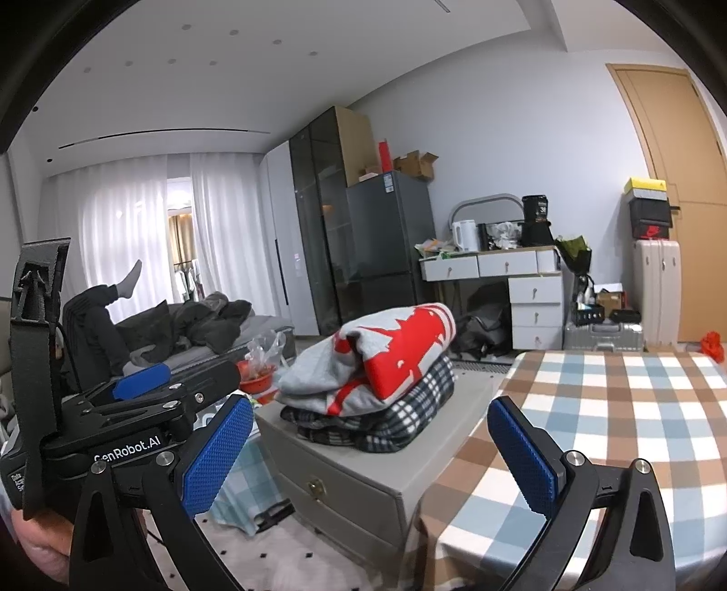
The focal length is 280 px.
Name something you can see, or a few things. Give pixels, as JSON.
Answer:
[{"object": "sofa", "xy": [150, 327]}]

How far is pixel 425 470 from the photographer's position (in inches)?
13.11

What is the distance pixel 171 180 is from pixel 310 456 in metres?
3.100

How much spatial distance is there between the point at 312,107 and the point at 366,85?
21.83 inches

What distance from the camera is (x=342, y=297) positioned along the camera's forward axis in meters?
2.508

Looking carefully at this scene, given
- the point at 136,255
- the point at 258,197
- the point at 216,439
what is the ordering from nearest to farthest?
the point at 216,439 < the point at 136,255 < the point at 258,197

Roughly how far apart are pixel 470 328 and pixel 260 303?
223.0 cm

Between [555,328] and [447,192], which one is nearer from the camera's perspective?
[555,328]

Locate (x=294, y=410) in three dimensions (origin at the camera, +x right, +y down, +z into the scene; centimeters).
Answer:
(-12.9, 16.1, 43.5)

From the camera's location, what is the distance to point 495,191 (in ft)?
5.697

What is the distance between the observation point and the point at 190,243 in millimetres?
2411

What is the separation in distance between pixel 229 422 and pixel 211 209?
3.114 metres

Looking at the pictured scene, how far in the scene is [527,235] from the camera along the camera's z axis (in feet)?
4.614

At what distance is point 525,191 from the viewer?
160.4 cm

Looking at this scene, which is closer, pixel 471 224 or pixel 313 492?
pixel 313 492

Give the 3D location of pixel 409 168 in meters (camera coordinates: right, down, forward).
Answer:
(0.288, -1.121, 1.967)

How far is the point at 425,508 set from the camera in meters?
0.302

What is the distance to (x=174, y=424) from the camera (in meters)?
0.102
